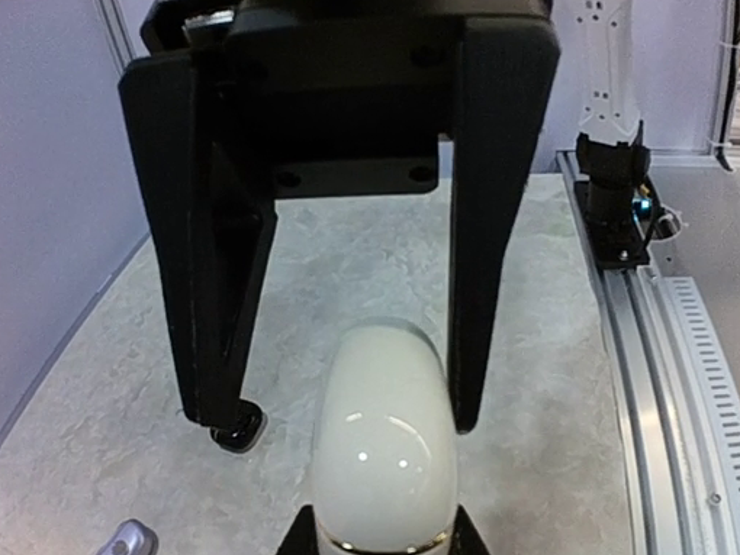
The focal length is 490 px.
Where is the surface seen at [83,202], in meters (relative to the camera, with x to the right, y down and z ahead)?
(-0.469, -0.122, 0.711)

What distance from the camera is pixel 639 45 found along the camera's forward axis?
62.8 centimetres

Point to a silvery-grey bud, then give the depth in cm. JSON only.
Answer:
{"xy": [128, 549], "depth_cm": 34.9}

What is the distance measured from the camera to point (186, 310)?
9.2 cm

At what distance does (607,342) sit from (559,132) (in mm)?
442

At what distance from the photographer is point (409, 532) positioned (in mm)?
62

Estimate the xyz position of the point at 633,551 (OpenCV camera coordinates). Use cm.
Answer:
(19.9, 21.0, 30.0)

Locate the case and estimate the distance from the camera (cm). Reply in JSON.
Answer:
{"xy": [380, 439], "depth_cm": 7.1}

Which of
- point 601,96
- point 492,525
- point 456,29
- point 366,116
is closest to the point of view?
point 456,29

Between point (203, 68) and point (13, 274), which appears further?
point (13, 274)

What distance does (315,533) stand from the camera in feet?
0.260

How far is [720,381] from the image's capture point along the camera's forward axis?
386 millimetres

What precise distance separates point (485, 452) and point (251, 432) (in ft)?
0.720

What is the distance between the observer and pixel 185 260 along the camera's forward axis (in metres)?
0.092

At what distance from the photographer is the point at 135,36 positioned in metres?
0.766

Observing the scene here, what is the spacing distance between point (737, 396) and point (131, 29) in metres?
1.044

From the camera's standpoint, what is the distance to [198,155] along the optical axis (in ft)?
0.306

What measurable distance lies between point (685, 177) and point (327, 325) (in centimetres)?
59.0

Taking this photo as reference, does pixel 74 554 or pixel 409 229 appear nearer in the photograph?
pixel 74 554
